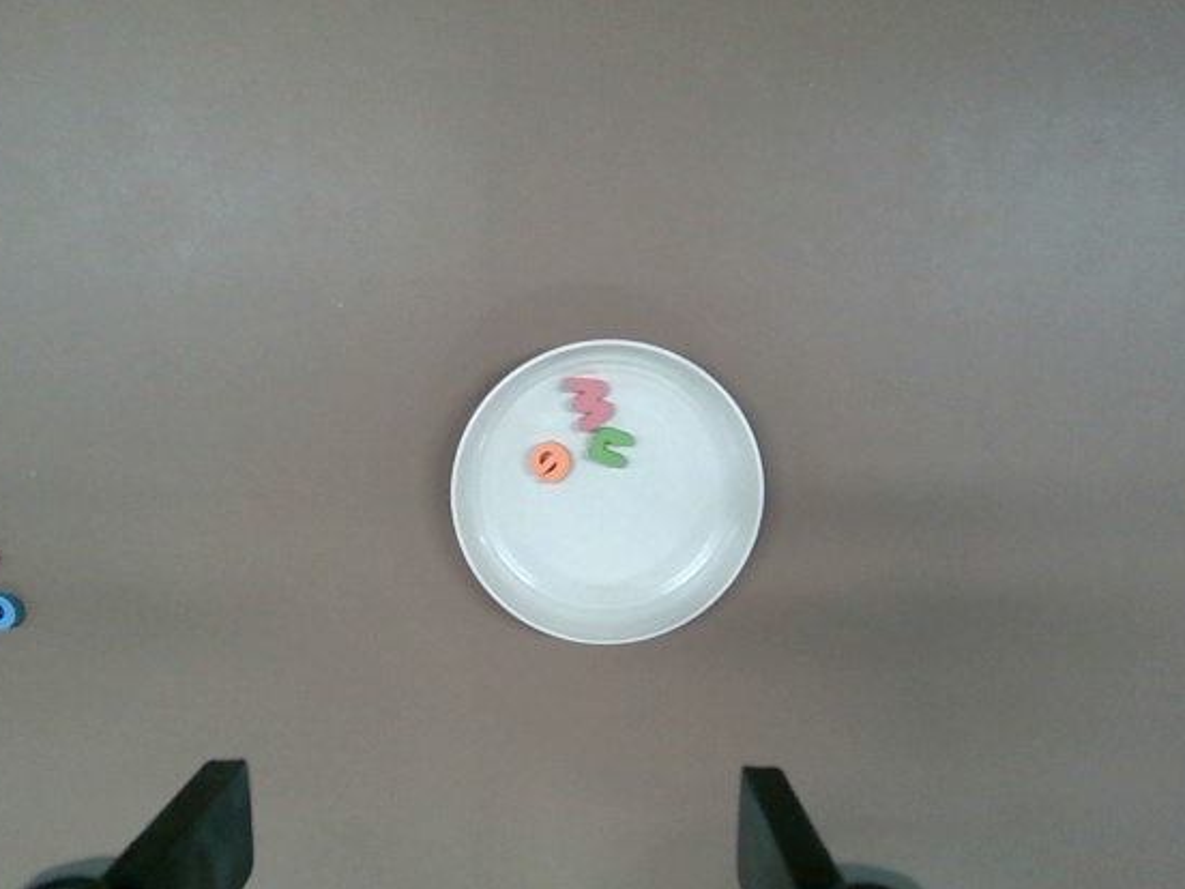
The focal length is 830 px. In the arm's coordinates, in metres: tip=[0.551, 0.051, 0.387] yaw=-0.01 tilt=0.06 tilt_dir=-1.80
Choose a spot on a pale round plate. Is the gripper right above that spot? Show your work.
Pale round plate: at (606, 555)
Where the gripper would land: (542, 469)
Offset right in the picture ≈ 0.042 m
Offset up in the picture ≈ -0.060 m
Picture right, in the arm's axes = (cos(yaw), sin(yaw)) = (cos(-0.01), sin(-0.01)) = (1.000, -0.010)
Picture up, in the arm's axes = (-sin(yaw), cos(yaw)) = (0.010, 1.000)
Move = offset right · picture right + offset up · picture up = 0.042 · (1.000, -0.010) + (-0.060) · (0.010, 1.000) = (0.041, -0.060) m
Goal = tip + move = (0.551, 0.051) + (0.041, -0.060) = (0.592, -0.009) m
Distance to move = √(0.041² + (-0.060)²) = 0.073 m
Lined up (within 0.02 m)? 0.073 ≥ 0.02, so no
